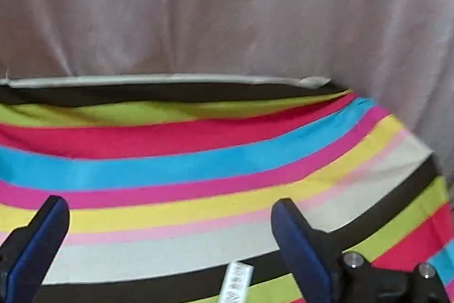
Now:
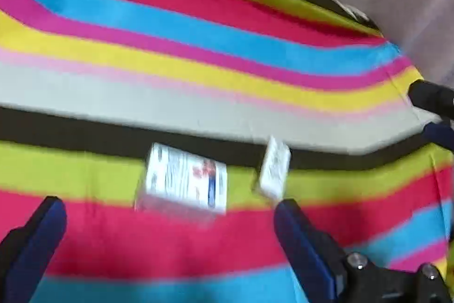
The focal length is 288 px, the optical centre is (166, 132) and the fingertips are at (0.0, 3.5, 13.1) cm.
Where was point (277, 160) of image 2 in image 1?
[236, 280]
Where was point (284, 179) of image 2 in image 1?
[245, 299]
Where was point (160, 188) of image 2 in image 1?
out of view
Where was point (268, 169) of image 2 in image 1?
[225, 294]
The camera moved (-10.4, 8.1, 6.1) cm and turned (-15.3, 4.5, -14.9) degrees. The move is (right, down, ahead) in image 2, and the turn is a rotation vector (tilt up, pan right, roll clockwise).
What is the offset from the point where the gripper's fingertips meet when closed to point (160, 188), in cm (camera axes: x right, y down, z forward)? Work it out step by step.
Match in image 1: out of view, so can't triangulate
Depth by eye ≈ 20.4 cm
Right of the camera = (x - centre x) × depth / focal length = (160 - 166) × 20.4 / 288 = -0.4 cm
Down from the camera = (y - centre y) × depth / focal length = (188 - 132) × 20.4 / 288 = 4.0 cm
Offset = (right, down, depth) - fingertips = (-0.4, 4.0, 20.4) - (0.0, 3.5, 13.1) = (-0.4, 0.5, 7.3) cm
Would closing now pinch that exact spot? no
